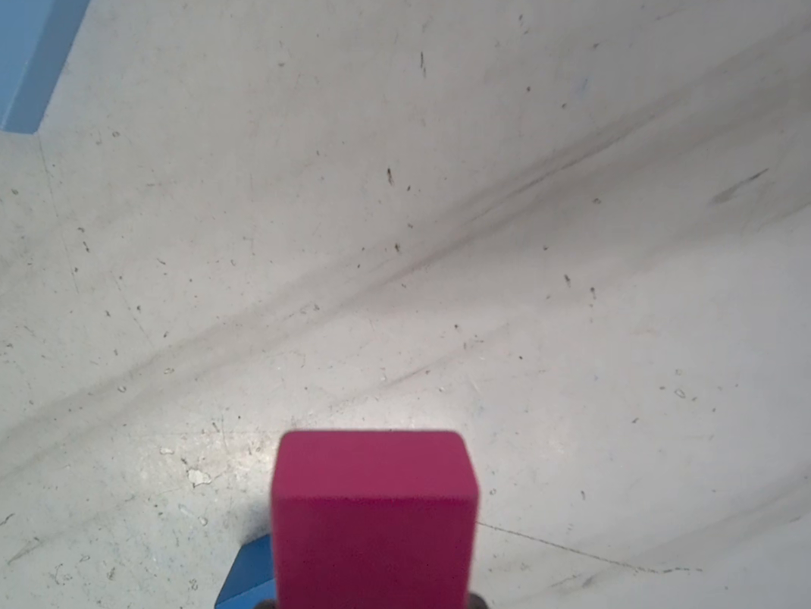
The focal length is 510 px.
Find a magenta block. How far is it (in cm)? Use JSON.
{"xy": [375, 496], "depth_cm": 6.6}
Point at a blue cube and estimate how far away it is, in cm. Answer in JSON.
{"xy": [259, 581], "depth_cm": 18.8}
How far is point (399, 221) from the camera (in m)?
0.182
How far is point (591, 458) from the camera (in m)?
0.198
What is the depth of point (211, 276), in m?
0.190
